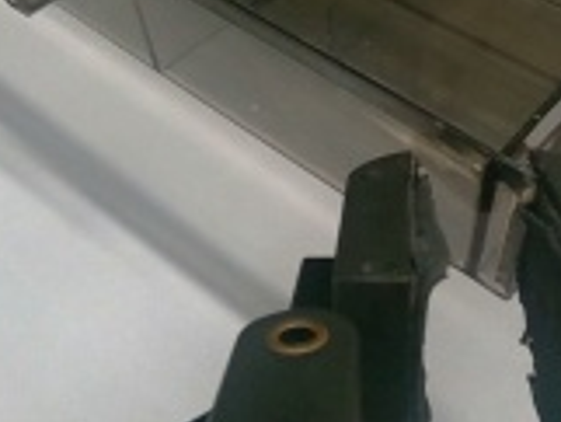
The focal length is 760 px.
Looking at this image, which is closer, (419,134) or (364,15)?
(419,134)

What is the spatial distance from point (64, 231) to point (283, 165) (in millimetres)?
51

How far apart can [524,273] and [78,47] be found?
0.521 feet

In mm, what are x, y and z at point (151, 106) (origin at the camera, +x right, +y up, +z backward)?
(-32, 27, -198)

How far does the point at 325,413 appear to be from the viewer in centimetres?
6.1

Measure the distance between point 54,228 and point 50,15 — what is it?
7.4cm

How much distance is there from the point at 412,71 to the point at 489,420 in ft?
0.291

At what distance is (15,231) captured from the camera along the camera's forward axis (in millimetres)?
181

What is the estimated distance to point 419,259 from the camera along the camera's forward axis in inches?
3.12

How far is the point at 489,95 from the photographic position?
18.2 centimetres

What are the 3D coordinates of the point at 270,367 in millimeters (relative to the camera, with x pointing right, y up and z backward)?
(-1, -13, -67)

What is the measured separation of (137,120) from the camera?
0.196 m

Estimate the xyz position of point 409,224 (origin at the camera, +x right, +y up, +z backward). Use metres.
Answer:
(0.014, -0.002, -0.082)

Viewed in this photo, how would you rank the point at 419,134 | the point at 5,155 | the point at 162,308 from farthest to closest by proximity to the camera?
the point at 5,155 → the point at 162,308 → the point at 419,134

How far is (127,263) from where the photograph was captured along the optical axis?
173 millimetres

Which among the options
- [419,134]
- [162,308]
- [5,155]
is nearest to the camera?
[419,134]

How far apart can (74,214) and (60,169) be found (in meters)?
0.014

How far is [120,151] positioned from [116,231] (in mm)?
23

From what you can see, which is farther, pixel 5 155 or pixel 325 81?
pixel 5 155

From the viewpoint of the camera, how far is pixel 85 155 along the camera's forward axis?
0.628 ft

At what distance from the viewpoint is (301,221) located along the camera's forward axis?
173 millimetres

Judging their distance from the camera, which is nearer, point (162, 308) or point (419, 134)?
point (419, 134)

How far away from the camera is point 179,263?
0.560 feet
